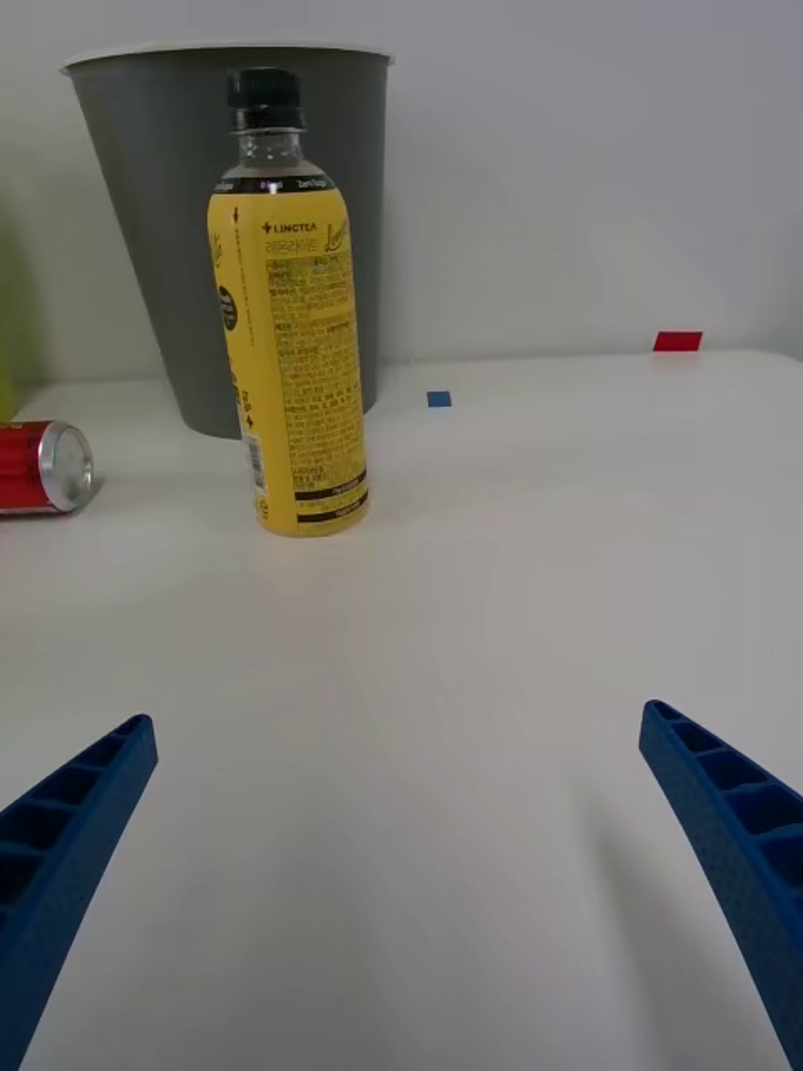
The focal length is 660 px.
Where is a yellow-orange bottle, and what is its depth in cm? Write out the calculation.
Location: (280, 243)
Edges: (264, 69), (306, 534)
Size in the image = √((306 - 264)² + (534 - 69)²) = 467 px
Physical size ≈ 20.3 cm
Depth = focal length × physical size / size in the image = 660 × 20.3 / 467 = 28.7 cm
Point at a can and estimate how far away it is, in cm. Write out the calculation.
Location: (34, 466)
Edges: (46, 422), (46, 512)
Size in the image = 512 - 422 = 90 px
Physical size ≈ 5.0 cm
Depth = focal length × physical size / size in the image = 660 × 5.0 / 90 = 36.7 cm
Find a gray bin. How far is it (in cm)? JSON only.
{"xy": [159, 139], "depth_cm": 36.4}
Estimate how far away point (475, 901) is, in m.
0.18
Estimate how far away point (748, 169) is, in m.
0.55
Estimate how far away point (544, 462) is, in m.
0.42
